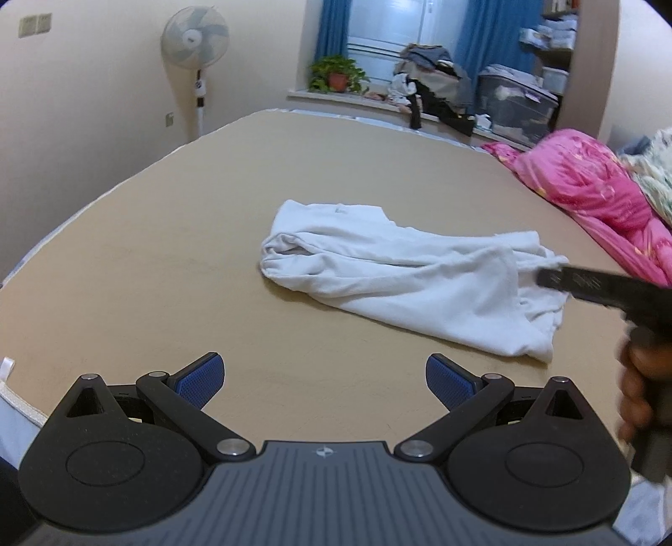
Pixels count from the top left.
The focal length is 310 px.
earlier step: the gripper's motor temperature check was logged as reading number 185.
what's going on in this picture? a gripper is facing a wide tan surface with a folded white cloth on it, in a room with a fan, a window and some piled-up things at the back.
Tell me how far into the scene the crumpled white garment near (403, 272) sits, measured from the camera. (in millimeters) No need to be exact. Just the number. 396
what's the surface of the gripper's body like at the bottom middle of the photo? it's covered in narrow vertical ridges.
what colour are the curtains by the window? blue
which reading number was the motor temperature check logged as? it was logged as reading number 185.
In this image, is the standing fan near (198, 45) over 3000 mm away from the camera? nope
